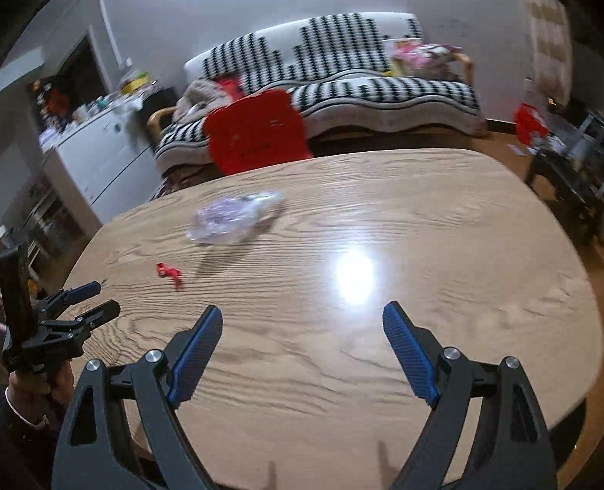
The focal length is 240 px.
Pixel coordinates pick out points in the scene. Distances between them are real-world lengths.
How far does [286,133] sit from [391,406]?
31.29 inches

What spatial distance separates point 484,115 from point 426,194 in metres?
1.806

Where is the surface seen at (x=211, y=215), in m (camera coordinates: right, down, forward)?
(-0.126, -0.042, 0.312)

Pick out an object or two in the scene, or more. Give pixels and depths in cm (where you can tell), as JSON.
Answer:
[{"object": "dark bench", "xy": [571, 179]}, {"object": "white cabinet", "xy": [99, 156]}, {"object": "bag", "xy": [234, 219], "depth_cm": 31.1}]

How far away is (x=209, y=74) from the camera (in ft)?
3.804

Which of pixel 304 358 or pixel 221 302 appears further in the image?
pixel 221 302

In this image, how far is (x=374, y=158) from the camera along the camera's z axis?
0.422 m

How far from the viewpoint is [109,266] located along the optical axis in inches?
15.84

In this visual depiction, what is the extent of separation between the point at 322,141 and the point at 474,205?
774 millimetres

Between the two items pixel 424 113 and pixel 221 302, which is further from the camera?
pixel 424 113

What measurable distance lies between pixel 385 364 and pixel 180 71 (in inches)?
81.10

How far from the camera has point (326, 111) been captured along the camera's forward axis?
82.7 centimetres

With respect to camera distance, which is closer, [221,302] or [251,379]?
[251,379]

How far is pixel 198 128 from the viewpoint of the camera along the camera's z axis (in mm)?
968

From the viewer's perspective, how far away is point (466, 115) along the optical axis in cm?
71.7

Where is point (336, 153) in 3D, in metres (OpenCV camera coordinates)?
(0.147, -0.399, 0.961)

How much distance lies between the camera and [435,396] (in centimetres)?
5.6

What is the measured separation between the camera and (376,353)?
193mm
